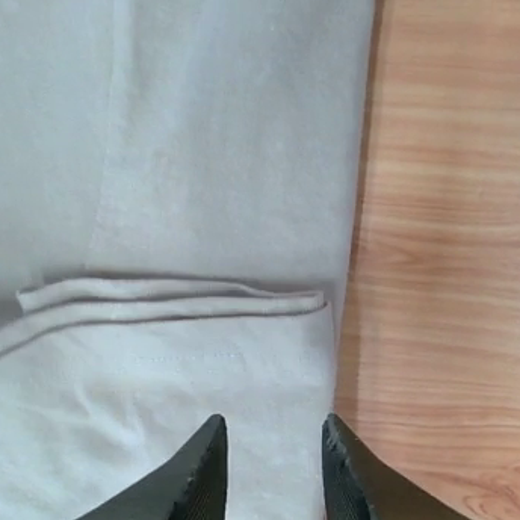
**Question:** How far sideways must you move the gripper to be aligned with the cloth @ <139, 147>? I need it in inches. Roughly is fine. Say it as you would aloud.
**Answer:** Left two inches

**Question:** how far ahead along the gripper direction is the cloth @ <139, 147>
I need it in inches. Roughly is fine. Say it as you would aloud.
**Answer:** Four inches

